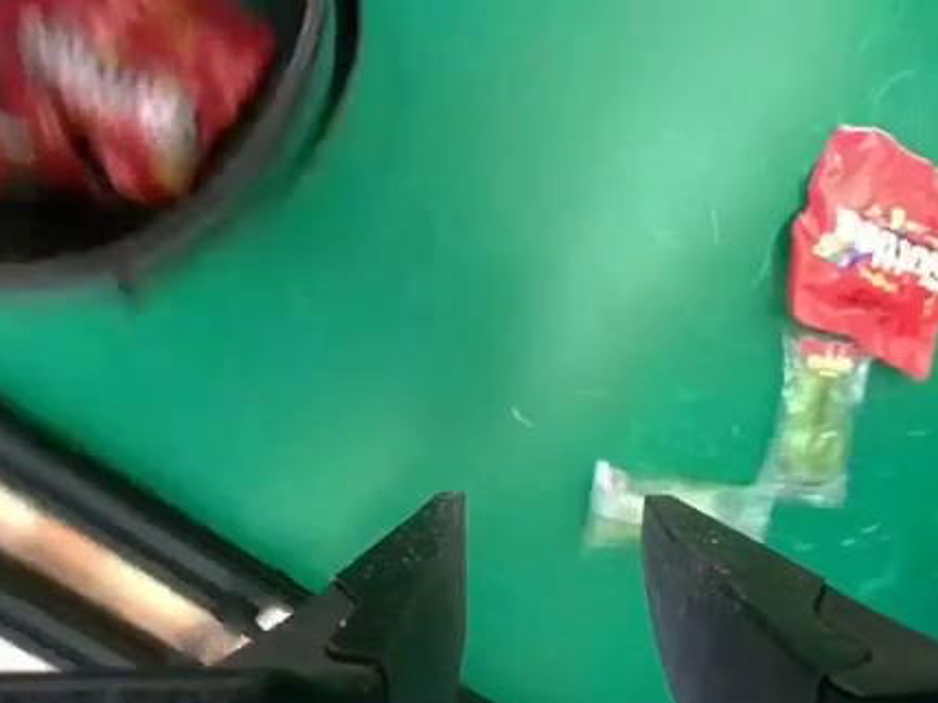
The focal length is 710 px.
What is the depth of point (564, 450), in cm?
28.2
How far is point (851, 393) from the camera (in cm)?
28.3
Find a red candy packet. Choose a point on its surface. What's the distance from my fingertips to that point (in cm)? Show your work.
Where the fingertips would meet: pixel (558, 525), depth ≈ 11.0 cm
Red candy packet: pixel (897, 226), depth ≈ 26.0 cm
Forward = object depth - fingertip depth = 26.0 - 11.0 = 15.0 cm
Right of the fingertips ≈ 13.9 cm
Down from the fingertips ≈ -8.3 cm
Straight-line distance = √(forward² + right² + down²) = √(15.0² + 13.9² + (-8.3)²) = 22.1 cm
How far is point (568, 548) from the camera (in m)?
0.292
